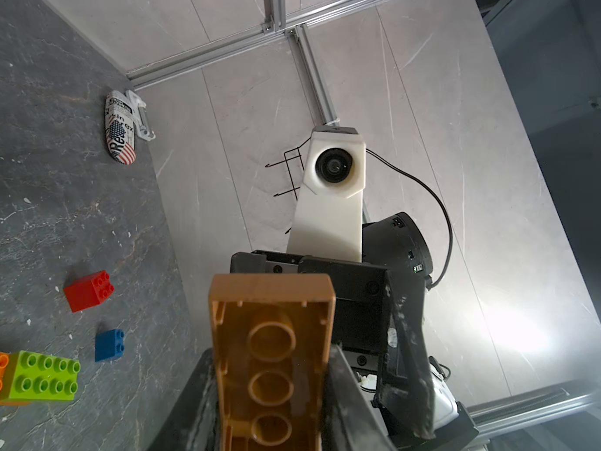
### What is the length of the green brick seen at (40, 378) at its widest or tallest, whichever is longer, in inches?
2.4 inches

### Compute the depth of the green brick seen at (40, 378) in camera coordinates. Answer in inches.
9.6 inches

